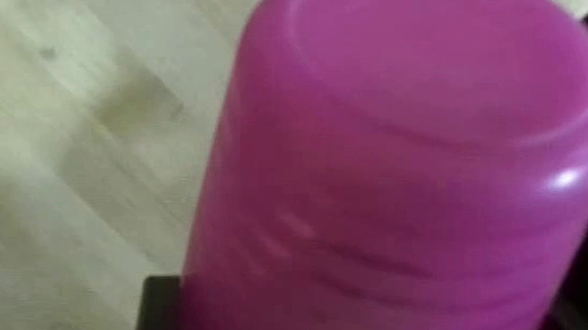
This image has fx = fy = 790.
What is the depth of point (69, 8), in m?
0.24
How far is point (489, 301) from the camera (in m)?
0.12
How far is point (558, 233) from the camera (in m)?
0.12
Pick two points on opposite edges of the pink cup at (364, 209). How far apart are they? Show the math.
True span ≈ 6.2 cm
Edges: (214, 141), (553, 296)
Span in pixels = √((553 − 214)² + (296 − 141)²) = 373 px
